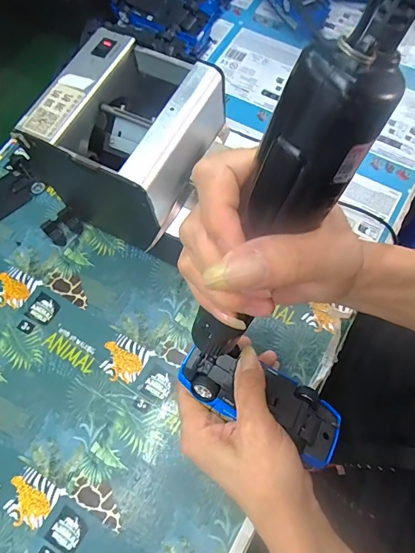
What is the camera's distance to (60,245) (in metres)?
0.424

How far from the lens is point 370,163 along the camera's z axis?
43.5cm

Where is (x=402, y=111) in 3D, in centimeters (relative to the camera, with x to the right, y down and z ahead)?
(22.6, -19.1, 44.5)

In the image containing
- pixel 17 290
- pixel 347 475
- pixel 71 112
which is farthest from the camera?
pixel 347 475

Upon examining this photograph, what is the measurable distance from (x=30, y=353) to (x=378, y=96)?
372 mm

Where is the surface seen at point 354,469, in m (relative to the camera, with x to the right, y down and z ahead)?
(0.182, 0.239, 0.476)

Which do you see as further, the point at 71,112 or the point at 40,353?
the point at 40,353

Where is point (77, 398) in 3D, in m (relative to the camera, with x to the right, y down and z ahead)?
(-0.123, 0.115, 0.364)

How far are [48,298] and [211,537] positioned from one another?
270mm

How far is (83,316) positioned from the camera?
0.392 metres

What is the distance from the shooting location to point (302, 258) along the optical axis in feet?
0.516

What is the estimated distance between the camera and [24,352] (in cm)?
38.2

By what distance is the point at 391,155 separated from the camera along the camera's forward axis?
0.433 m

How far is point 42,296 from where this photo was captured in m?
0.402

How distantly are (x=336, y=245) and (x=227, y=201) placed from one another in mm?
50

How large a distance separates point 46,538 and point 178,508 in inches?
4.47

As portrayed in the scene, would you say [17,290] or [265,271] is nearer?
[265,271]

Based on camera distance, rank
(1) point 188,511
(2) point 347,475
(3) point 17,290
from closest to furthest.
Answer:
1. (1) point 188,511
2. (3) point 17,290
3. (2) point 347,475

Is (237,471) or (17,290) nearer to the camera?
(237,471)

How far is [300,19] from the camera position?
1.625 feet

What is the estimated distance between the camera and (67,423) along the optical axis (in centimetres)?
35.6

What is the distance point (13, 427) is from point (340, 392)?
36.7cm

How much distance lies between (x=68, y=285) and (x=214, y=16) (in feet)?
1.347
